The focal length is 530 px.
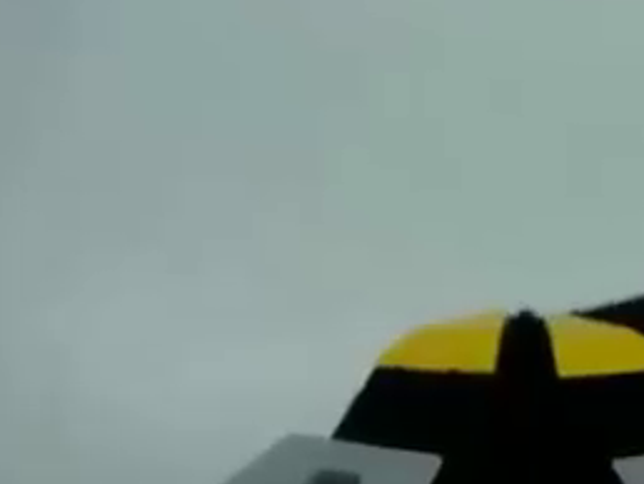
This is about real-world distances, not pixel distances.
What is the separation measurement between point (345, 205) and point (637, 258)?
0.284 ft

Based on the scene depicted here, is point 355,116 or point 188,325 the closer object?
point 188,325

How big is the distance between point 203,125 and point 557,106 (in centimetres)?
13.1

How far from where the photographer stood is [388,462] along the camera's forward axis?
0.070 m

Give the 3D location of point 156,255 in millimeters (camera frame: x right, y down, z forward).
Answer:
(-54, 7, 167)

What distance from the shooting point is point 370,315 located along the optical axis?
0.461ft

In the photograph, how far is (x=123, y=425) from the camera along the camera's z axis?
138 mm

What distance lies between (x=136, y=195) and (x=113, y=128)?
0.043m

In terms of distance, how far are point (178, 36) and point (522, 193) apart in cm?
17.9

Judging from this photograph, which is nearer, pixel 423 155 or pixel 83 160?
pixel 423 155

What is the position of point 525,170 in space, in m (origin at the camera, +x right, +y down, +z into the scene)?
(0.062, -0.021, 0.153)

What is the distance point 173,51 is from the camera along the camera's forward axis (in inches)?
9.11

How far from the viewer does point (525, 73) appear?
0.177m

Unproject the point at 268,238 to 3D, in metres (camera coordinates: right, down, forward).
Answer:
(-0.016, -0.001, 0.162)

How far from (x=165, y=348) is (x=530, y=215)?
0.113 metres

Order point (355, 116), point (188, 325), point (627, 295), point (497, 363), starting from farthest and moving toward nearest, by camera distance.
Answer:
point (355, 116), point (188, 325), point (627, 295), point (497, 363)

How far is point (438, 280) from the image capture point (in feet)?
0.462

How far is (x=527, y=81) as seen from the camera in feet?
0.571

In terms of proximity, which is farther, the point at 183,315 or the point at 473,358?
the point at 183,315

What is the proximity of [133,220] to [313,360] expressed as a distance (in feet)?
0.267

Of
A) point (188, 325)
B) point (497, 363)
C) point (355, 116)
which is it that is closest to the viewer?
point (497, 363)

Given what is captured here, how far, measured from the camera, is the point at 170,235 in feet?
0.559

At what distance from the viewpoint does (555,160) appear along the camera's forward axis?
152mm
